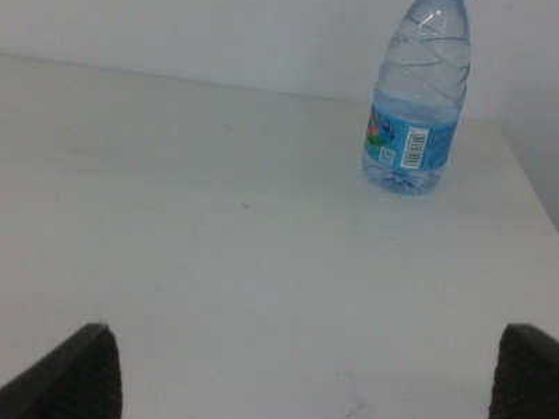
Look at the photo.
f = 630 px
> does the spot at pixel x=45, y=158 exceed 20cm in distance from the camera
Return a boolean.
True
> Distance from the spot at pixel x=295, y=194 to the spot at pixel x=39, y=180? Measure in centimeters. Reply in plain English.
It comes to 18.1cm.
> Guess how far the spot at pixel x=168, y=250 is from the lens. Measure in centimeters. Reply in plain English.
About 39.3cm.
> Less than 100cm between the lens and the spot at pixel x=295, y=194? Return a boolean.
True
